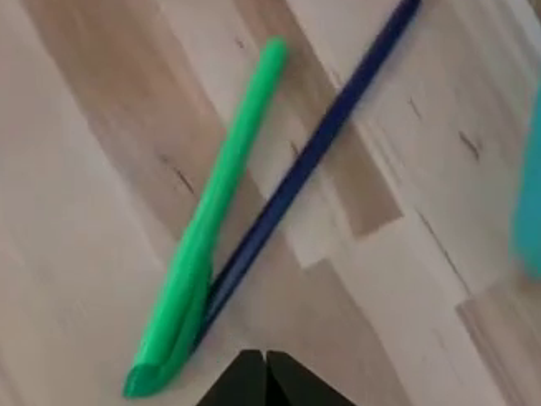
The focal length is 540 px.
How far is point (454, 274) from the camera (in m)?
0.201
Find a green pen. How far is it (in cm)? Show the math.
Pixel: (177, 314)
Endpoints: (146, 395), (283, 41)
Span in the image = √((283 - 146)² + (395 - 41)²) = 380 px
Real span ≈ 13.6 cm
Depth = focal length · real span / span in the image = 540 · 13.6 / 380 = 19.3 cm
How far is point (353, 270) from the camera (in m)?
0.198
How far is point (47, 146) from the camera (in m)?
0.190
